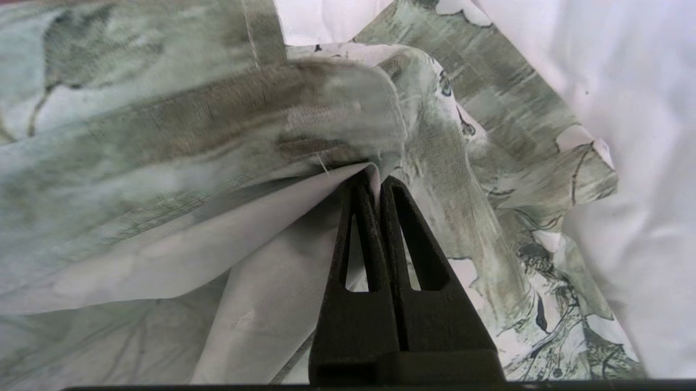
Pixel (666, 153) — depth?
a. 0.957 m b. 0.167 m c. 0.299 m d. 0.535 m

b. 0.167 m

what is distance between pixel (629, 220) and pixel (631, 92)
a. 0.068 m b. 0.016 m c. 0.026 m d. 0.042 m

a. 0.068 m

From this vantage point, how far off is pixel (626, 103)?
a. 0.171 m b. 0.083 m

a. 0.171 m

How far off is pixel (615, 230) from whoever took this picture?
a. 0.310 m b. 0.194 m c. 0.496 m

b. 0.194 m

What's the depth of pixel (629, 220) in this frame?
a. 0.188 m b. 0.044 m c. 0.091 m

a. 0.188 m

camera to pixel (631, 92) distance pls
a. 0.529 m b. 0.247 m c. 0.361 m d. 0.169 m

d. 0.169 m

